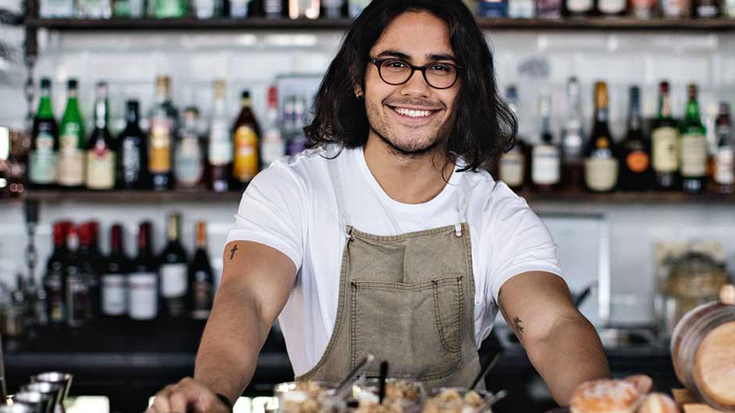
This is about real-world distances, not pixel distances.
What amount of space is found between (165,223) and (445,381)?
1.52 metres

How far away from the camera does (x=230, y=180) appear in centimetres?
292

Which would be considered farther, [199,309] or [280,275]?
[199,309]

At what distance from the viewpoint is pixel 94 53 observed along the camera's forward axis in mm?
3095

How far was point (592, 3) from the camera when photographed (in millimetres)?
2837

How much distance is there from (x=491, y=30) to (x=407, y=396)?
73.1 inches

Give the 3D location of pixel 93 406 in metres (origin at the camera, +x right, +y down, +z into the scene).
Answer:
(-0.69, 0.50, 2.66)

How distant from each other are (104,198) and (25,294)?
0.35m

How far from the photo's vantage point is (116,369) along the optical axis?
2.63 metres

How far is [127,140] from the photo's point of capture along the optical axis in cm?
292

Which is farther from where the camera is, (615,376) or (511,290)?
(615,376)

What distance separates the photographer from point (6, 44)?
2.85 meters

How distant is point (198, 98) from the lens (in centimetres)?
308

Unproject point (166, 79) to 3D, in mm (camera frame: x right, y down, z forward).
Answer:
(-556, -353, 2911)

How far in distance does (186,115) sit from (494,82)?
1235mm

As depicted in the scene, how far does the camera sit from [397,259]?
1.77m

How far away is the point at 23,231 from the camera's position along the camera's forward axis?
3137 millimetres

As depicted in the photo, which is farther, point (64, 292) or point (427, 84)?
point (64, 292)

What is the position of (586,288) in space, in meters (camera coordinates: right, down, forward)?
(0.61, 0.23, 2.91)

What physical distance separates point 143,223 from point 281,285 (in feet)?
4.64

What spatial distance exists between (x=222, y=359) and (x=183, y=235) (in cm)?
169
